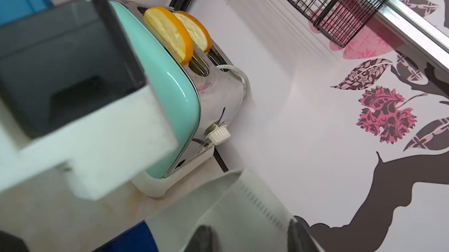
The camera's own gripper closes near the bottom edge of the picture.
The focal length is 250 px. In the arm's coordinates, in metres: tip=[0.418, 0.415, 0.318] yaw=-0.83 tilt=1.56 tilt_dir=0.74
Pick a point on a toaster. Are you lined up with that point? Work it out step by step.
Toaster: pixel (201, 93)
Going straight down, the gripper lands at: (250, 238)
Gap right in the picture ≈ -0.016 m
Gap up in the picture ≈ 0.257 m
Picture right, in the arm's axes = (cos(yaw), sin(yaw)) = (cos(-0.83), sin(-0.83)) = (0.675, -0.738)
Picture up, in the arm's axes = (-sin(yaw), cos(yaw)) = (0.738, 0.675)
Move = gap right × picture right + gap up × picture up = -0.016 × (0.675, -0.738) + 0.257 × (0.738, 0.675) = (0.179, 0.185) m
Target = tip + move = (0.418, 0.415) + (0.179, 0.185) = (0.597, 0.600) m
Distance to move = √(0.179² + 0.185²) = 0.257 m
Lined up (within 0.02 m)? 0.257 ≥ 0.02, so no
